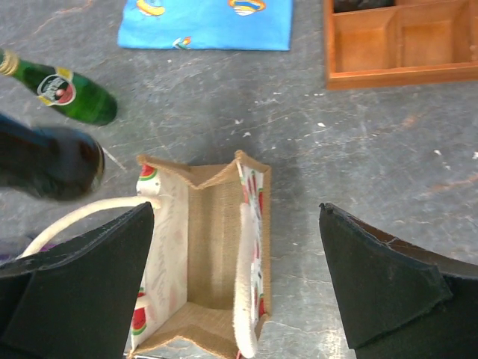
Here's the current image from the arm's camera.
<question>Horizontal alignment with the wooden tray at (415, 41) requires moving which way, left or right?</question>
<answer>Right</answer>
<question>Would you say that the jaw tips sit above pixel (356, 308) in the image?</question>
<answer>Yes</answer>
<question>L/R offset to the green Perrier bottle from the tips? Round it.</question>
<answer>Left: 0.23 m</answer>
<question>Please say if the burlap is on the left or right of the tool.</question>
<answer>Left</answer>
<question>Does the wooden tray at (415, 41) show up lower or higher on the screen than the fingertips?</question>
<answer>Higher</answer>
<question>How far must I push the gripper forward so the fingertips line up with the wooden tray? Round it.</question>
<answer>0.33 m</answer>
